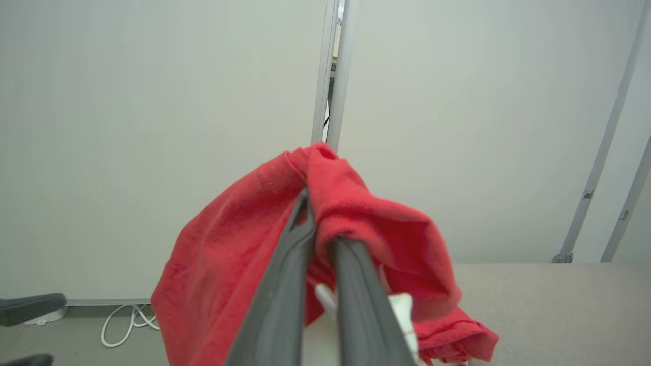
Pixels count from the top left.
Q1. I want to know how far the spot at pixel 417,133 is from the camera.
A1. about 730 mm

Q2. Which is closer: the spot at pixel 564,55, the spot at pixel 318,54?
A2. the spot at pixel 318,54

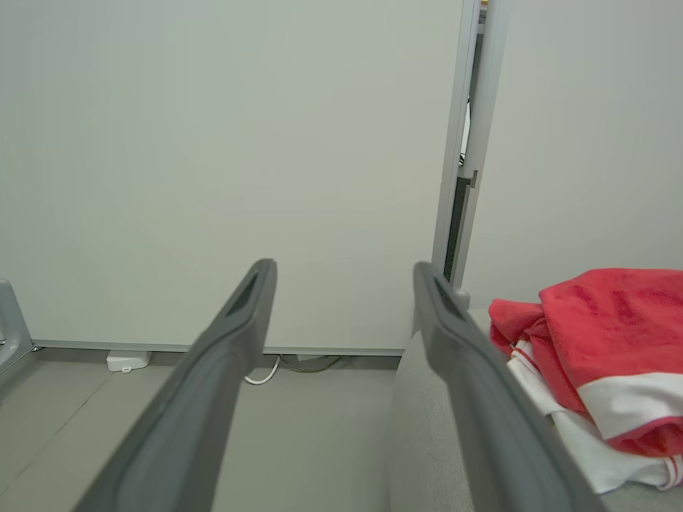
Q3. I want to know how far the spot at pixel 316,236 is from the camera.
A3. about 721 mm

Q4. Which is closer: the spot at pixel 636,38, the spot at pixel 358,377?
A4. the spot at pixel 636,38

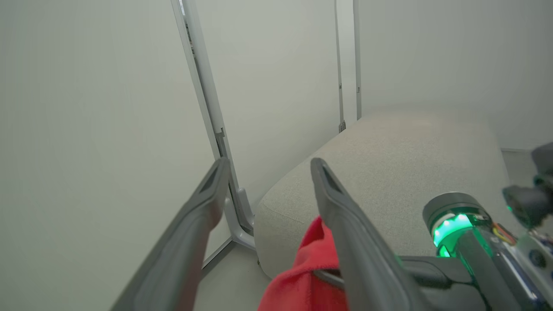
Q5. I want to know how far the spot at pixel 217,179 is from the camera.
A5. about 89 mm

Q6. Which is closer: the spot at pixel 52,176, the spot at pixel 424,111?
A6. the spot at pixel 52,176

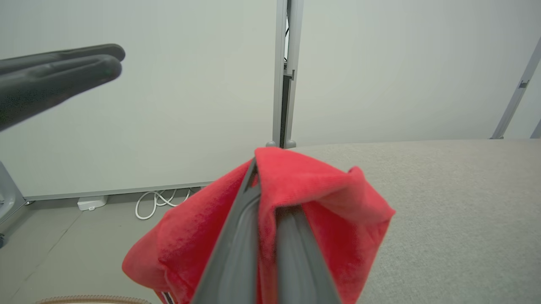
Q7. I want to know how far the spot at pixel 369,85 is from the camera.
A7. about 751 mm

Q8. Which is closer: the spot at pixel 303,99, the spot at pixel 457,260?
A8. the spot at pixel 457,260

